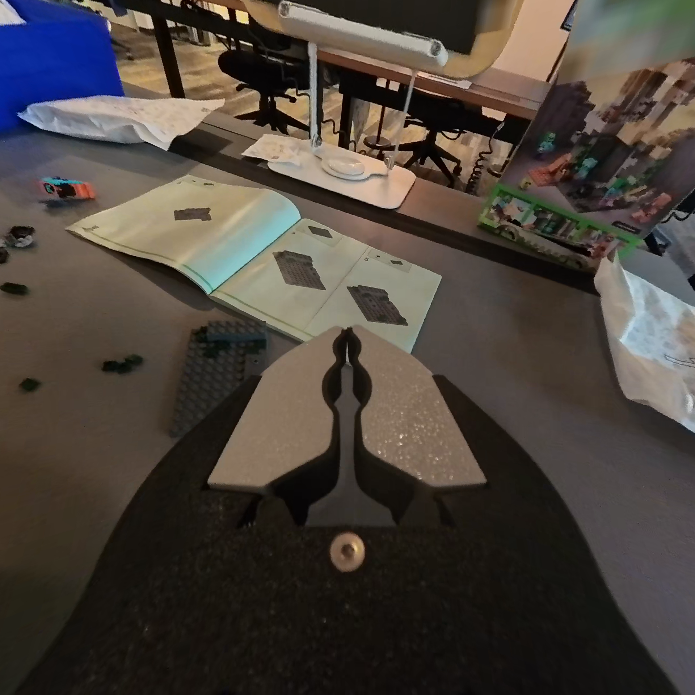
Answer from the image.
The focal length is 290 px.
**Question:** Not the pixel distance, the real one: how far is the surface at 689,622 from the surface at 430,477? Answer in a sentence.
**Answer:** In the real scene, the surface at 689,622 and the surface at 430,477 are separated by 26.8 cm, point to point.

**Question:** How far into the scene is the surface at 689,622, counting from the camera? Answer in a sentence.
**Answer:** Measured from the camera, the surface at 689,622 is 18.2 cm away.

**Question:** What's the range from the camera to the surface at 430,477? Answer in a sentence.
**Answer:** The surface at 430,477 lies at roughly 6.5 cm from the camera.

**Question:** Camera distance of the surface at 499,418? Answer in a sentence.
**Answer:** The surface at 499,418 appears at a camera distance of 25.0 cm.

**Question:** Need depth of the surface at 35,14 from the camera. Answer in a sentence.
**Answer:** In this image, the depth of the surface at 35,14 is roughly 50.2 cm.

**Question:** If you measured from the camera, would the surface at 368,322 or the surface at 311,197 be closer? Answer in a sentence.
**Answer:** Comparing the surface at 368,322 with the surface at 311,197, the nearer to the camera is the surface at 368,322.

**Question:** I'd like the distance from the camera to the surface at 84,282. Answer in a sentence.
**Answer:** The camera is separated from the surface at 84,282 by 27.5 cm.

